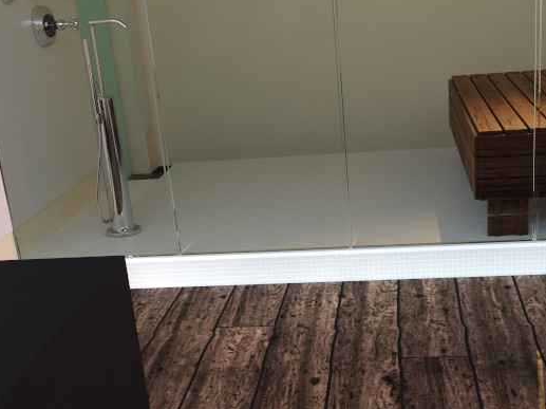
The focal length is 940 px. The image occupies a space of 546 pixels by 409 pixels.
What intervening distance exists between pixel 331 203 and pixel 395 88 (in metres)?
0.49

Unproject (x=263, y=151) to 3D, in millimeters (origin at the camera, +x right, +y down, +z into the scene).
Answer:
(-36, -196, 3543)

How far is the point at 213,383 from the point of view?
9.24 ft

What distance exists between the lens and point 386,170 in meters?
3.51

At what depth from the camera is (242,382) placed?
9.21 feet

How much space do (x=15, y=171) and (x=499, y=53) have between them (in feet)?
6.15

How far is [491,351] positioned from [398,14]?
1.23 metres

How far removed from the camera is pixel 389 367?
2833mm

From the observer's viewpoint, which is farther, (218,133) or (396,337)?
(218,133)

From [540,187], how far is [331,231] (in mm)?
784

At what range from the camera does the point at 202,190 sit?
11.9ft

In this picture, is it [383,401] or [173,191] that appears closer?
[383,401]

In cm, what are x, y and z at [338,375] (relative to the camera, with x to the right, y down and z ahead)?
(20, 52, 280)

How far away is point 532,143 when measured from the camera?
135 inches

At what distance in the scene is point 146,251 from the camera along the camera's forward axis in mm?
3721

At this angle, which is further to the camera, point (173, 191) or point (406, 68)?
point (173, 191)

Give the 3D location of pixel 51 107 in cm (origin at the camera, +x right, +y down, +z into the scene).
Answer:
(-84, -37, 359)

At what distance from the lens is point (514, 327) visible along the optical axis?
3.06 m

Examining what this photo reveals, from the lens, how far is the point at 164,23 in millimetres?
3454

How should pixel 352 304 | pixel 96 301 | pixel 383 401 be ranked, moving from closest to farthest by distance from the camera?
pixel 96 301
pixel 383 401
pixel 352 304

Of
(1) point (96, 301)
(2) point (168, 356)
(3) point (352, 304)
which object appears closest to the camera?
(1) point (96, 301)

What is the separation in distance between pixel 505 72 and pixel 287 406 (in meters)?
1.48

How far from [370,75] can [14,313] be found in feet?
7.71
